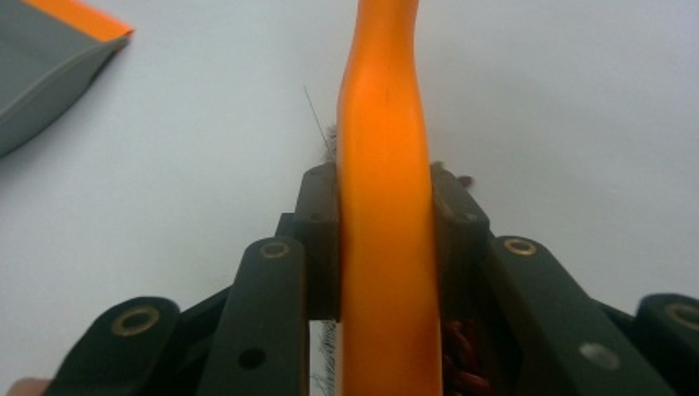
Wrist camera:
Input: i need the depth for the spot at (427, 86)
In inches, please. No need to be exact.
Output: around 6 in
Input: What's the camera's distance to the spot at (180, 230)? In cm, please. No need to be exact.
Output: around 16 cm
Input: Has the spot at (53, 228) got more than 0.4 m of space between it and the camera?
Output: no
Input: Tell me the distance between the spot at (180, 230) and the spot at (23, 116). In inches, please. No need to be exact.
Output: around 4 in
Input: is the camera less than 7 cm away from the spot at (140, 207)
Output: no
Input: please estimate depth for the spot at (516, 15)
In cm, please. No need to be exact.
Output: around 16 cm
